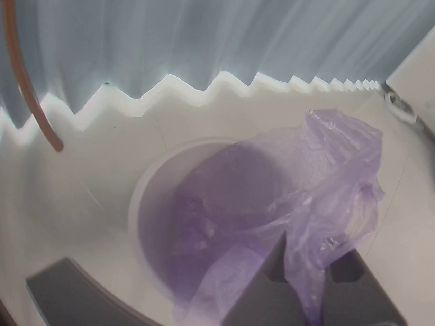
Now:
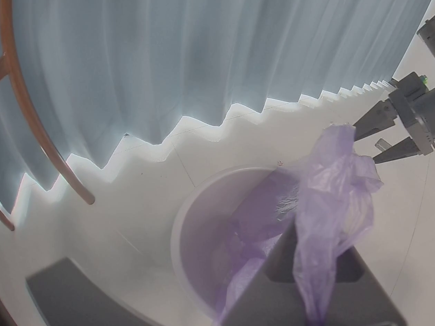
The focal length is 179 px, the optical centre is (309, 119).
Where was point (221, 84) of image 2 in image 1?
[214, 49]
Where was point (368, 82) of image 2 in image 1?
[362, 80]
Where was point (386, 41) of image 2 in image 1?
[388, 44]
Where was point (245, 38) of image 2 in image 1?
[249, 7]
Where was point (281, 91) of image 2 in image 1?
[273, 69]
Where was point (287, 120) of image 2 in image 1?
[273, 100]
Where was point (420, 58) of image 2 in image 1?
[417, 69]
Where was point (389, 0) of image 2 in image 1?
[402, 5]
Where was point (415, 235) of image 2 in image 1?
[377, 238]
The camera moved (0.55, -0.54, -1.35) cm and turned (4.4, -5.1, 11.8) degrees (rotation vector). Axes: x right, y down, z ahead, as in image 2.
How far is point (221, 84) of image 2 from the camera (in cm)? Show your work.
Match in image 1: (214, 49)
Lens distortion: too large to triangulate
Depth by eye ≈ 50.9 cm
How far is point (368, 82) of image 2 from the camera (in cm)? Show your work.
Match in image 1: (362, 80)
Lens distortion: small
With the camera's turn undone = (362, 80) rotated by (-4.4, 5.1, -11.8) degrees = (371, 81)
Parallax in x = 371 − 368 = 3 px, too small to triangulate
Depth by eye ≈ 150.5 cm
